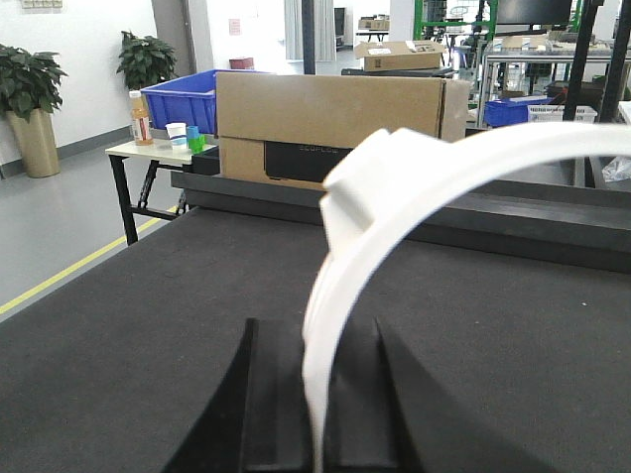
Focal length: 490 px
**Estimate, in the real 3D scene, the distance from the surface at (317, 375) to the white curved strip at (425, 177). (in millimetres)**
39 mm

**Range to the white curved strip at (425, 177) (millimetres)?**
85 mm

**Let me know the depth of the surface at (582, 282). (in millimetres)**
800 mm

